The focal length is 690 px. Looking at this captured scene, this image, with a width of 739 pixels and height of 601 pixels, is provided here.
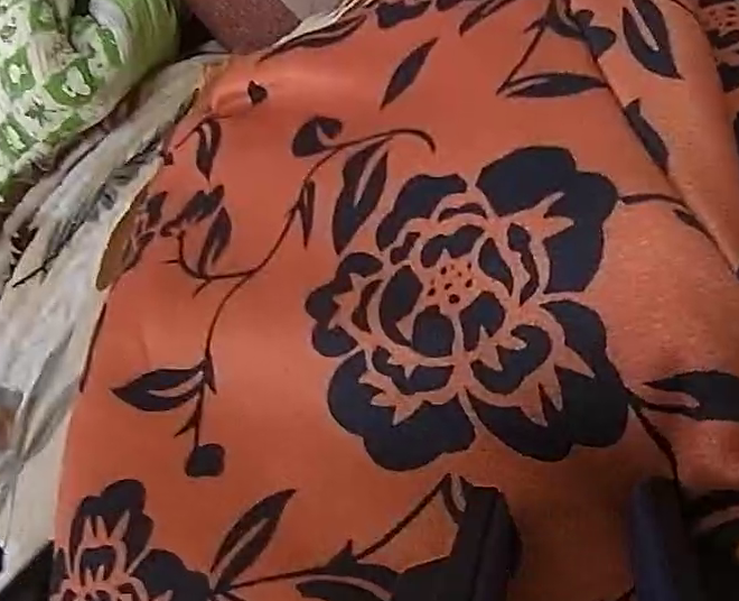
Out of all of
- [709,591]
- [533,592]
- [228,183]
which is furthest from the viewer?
[228,183]

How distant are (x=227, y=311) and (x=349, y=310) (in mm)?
43

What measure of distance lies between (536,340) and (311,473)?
0.179ft

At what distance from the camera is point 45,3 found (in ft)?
1.57

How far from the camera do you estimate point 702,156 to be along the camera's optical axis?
0.372ft

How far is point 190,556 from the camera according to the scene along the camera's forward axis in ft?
0.46

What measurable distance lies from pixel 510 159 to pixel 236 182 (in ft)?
0.34

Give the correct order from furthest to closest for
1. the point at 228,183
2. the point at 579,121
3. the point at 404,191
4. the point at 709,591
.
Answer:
the point at 228,183 → the point at 404,191 → the point at 579,121 → the point at 709,591

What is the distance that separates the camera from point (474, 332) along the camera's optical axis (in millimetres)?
131

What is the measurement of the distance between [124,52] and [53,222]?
146 millimetres

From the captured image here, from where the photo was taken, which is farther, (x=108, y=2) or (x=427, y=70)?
(x=108, y=2)

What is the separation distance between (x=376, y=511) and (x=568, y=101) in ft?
0.30

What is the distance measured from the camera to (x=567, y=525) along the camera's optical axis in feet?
0.35

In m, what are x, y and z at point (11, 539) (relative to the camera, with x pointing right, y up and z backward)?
(-0.221, -0.132, -0.351)

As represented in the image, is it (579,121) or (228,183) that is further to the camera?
(228,183)

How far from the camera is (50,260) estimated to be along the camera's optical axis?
513 millimetres

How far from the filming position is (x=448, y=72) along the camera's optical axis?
16.9 cm

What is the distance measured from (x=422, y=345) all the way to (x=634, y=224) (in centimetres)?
4.9

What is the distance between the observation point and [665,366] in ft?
0.34

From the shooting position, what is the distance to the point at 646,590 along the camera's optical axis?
0.08 m

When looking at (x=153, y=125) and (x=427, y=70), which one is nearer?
(x=427, y=70)

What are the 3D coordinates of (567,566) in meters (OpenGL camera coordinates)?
(0.031, -0.044, -0.104)

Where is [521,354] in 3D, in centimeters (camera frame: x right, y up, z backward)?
(2.7, -1.0, -12.3)
